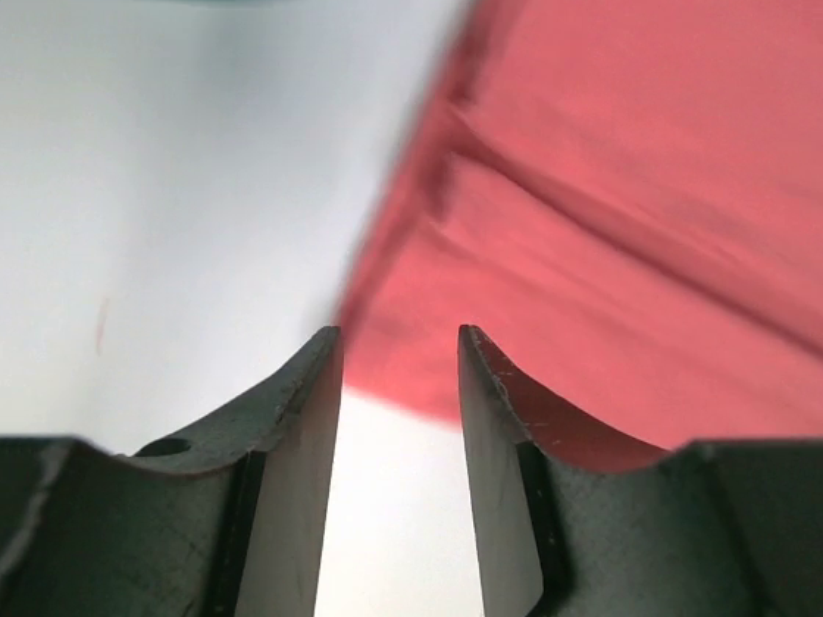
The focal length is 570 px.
the red cloth @ x=635, y=196 depth along approach from the fingertips (millimetres)	85
